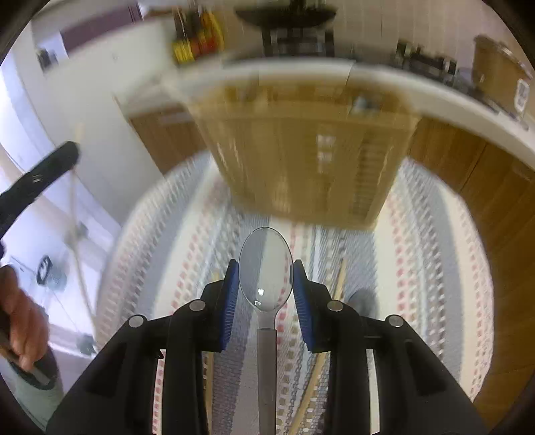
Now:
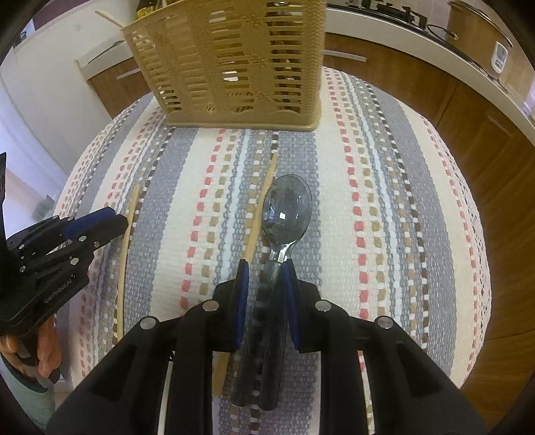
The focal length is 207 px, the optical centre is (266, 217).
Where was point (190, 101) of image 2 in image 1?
[265, 195]
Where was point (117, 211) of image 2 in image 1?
[195, 294]
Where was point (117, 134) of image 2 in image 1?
[176, 201]
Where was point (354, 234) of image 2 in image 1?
hidden
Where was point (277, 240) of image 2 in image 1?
hidden
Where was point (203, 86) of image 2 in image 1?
[283, 189]
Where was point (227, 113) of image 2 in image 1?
[301, 212]
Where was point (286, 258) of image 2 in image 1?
hidden
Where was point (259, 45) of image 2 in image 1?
[346, 169]
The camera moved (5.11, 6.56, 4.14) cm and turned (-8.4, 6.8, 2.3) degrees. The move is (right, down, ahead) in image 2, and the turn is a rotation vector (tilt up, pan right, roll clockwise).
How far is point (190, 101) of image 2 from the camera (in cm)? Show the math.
Match in image 1: (265, 195)
Lens distortion: too large to triangulate
Depth by eye ≈ 18.0 cm
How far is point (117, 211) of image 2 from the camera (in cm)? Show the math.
Match in image 1: (195, 294)
Lens distortion: too large to triangulate
Depth by eye ≈ 17.3 cm
